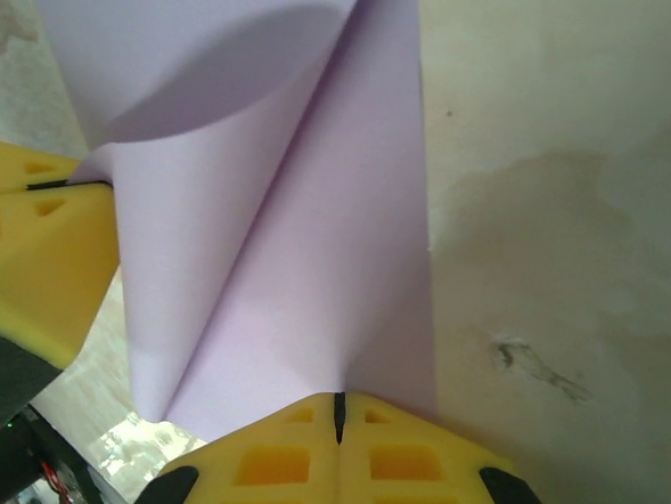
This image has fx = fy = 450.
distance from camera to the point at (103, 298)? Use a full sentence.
The camera is separated from the point at (103, 298) by 10.6 cm.
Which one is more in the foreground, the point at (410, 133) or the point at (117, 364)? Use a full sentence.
The point at (410, 133) and the point at (117, 364) differ in depth, and the closer of them is the point at (410, 133).
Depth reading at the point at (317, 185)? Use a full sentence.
The point at (317, 185) has a depth from the camera of 7.4 cm.
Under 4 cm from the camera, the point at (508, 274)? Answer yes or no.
No
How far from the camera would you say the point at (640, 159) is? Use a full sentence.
From the viewpoint of this photo, the point at (640, 159) is 4.6 cm away.
